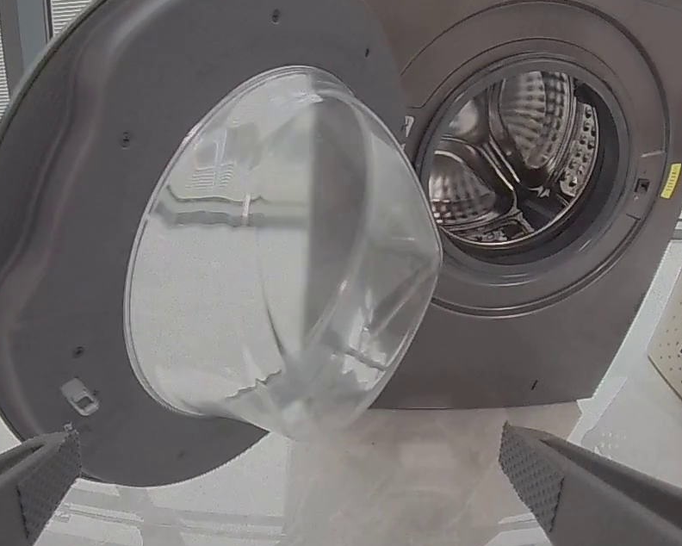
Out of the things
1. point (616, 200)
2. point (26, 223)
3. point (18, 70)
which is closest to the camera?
point (26, 223)

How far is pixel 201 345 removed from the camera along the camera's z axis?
27.4cm

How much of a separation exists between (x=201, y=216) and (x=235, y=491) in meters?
0.553

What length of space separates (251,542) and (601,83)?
2.526 feet

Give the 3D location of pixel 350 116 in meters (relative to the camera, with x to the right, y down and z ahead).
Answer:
(0.009, -0.111, 0.308)

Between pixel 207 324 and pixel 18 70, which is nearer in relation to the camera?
pixel 207 324

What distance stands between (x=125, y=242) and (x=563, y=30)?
53.4cm

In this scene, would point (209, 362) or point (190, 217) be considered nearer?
point (190, 217)

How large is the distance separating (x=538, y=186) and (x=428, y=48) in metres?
0.420

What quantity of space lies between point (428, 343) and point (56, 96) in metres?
0.640

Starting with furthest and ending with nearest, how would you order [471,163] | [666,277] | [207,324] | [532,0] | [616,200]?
[666,277] → [471,163] → [616,200] → [532,0] → [207,324]

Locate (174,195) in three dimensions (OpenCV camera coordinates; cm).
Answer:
(-9.3, -4.2, 23.9)

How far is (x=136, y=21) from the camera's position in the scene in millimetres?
182

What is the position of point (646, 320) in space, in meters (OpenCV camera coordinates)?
(0.832, 0.148, 1.122)

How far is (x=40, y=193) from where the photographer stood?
0.189 meters

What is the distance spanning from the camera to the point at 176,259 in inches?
9.79

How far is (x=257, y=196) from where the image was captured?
25.7 cm

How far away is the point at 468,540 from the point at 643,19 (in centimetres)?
74.5

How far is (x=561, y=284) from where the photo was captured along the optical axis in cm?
68.0

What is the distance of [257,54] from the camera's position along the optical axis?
9.93 inches

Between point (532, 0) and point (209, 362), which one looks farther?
point (532, 0)

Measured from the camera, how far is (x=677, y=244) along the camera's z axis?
60.88 inches

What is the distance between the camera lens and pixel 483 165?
2.796ft
